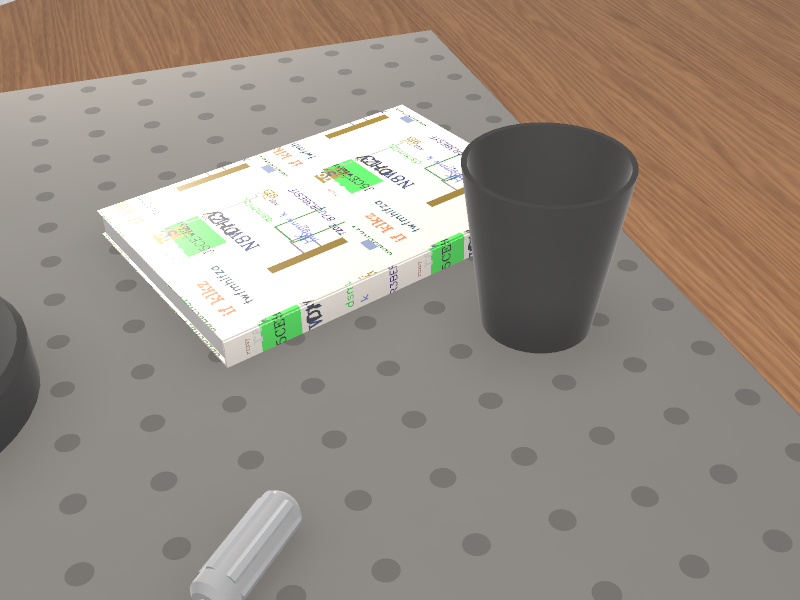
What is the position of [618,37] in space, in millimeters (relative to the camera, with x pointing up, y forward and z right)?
(811, 3045, 675)

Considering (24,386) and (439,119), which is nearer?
(24,386)

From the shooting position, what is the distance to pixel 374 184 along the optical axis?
62.8 cm

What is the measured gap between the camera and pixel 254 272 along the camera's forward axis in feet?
1.81

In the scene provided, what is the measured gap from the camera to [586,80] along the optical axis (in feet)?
9.19

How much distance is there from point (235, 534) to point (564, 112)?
237.5 centimetres

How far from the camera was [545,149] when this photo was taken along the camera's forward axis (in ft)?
1.72

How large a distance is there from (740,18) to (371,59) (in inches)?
105.10

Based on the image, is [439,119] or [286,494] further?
[439,119]

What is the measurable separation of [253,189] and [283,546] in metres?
0.28

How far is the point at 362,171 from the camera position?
0.64m

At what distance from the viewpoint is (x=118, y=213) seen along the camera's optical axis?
0.60 metres

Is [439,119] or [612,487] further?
[439,119]

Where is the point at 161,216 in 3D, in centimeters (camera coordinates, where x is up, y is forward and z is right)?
(5.1, 60.1, -14.6)

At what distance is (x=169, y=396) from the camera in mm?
498

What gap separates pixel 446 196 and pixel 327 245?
0.291ft

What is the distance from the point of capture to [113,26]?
3186 mm
